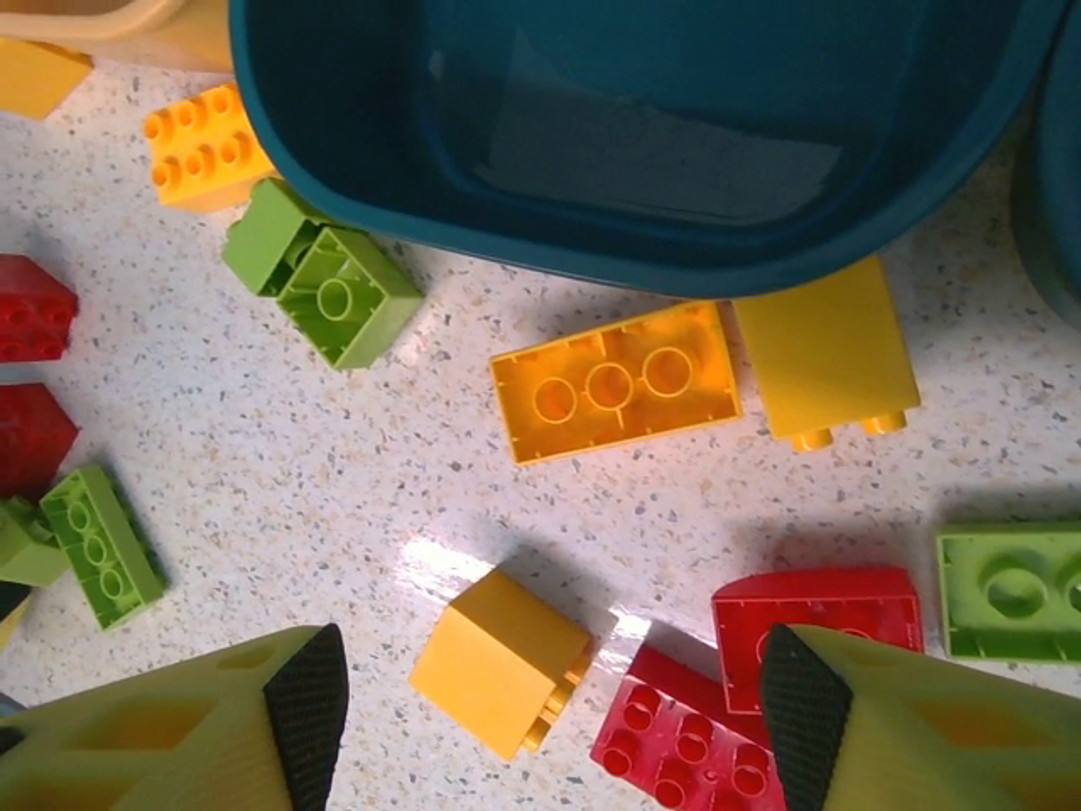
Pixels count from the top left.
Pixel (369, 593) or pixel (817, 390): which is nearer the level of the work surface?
Pixel (369, 593)
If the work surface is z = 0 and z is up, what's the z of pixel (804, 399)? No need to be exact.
Approximately 31 mm
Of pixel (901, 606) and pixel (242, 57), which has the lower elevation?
Pixel (901, 606)
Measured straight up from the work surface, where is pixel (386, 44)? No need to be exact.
Approximately 18 mm
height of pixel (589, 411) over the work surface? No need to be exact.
Approximately 19 mm
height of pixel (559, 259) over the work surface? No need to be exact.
Approximately 66 mm
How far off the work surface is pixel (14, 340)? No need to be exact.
Approximately 21 mm
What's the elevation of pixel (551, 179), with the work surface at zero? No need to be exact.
Approximately 0 mm
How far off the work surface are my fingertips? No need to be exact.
Approximately 108 mm
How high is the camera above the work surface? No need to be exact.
Approximately 190 mm
